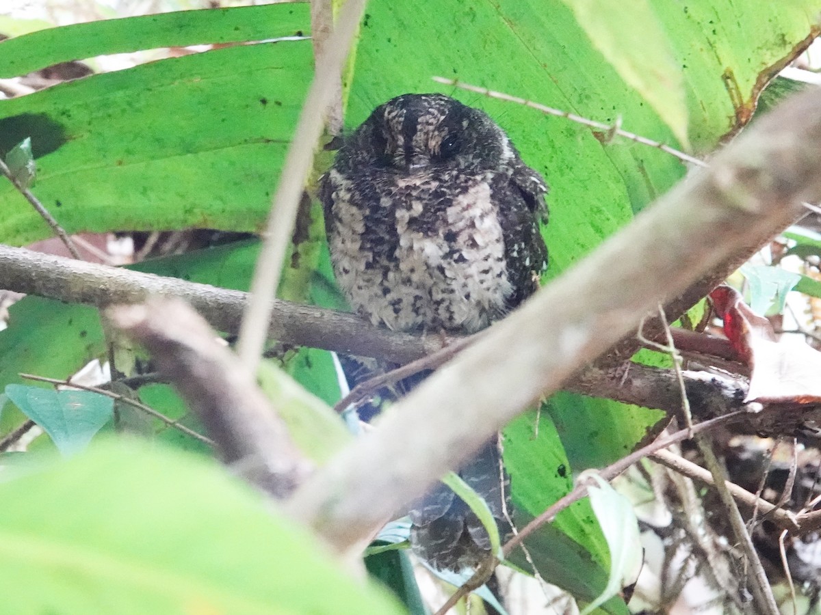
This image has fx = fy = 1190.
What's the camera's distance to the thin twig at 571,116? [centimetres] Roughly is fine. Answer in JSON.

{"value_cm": 46}

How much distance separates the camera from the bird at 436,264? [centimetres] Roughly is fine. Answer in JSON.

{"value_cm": 56}

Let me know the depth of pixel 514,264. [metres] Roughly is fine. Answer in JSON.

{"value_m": 0.56}

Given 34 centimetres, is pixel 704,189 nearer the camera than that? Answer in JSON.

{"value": true}

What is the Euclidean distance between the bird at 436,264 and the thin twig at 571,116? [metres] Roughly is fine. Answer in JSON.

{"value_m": 0.12}

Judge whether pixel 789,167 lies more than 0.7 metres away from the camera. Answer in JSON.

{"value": false}

